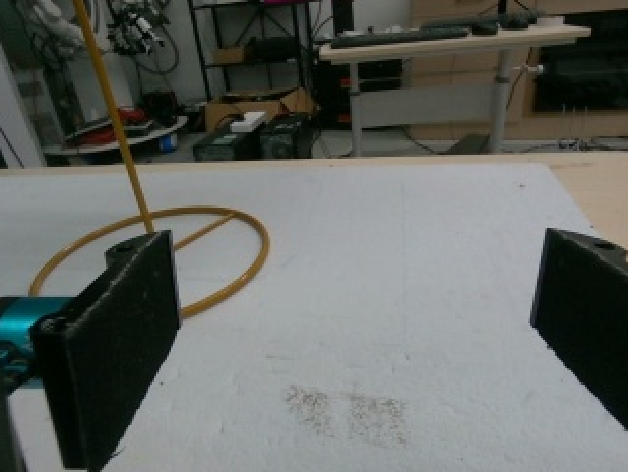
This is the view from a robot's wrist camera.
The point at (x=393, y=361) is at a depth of 208 millimetres.
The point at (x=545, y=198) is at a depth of 345 millimetres.
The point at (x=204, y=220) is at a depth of 363 millimetres.
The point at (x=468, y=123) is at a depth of 2515 millimetres.
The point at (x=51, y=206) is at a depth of 423 millimetres.
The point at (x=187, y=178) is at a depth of 460 millimetres.
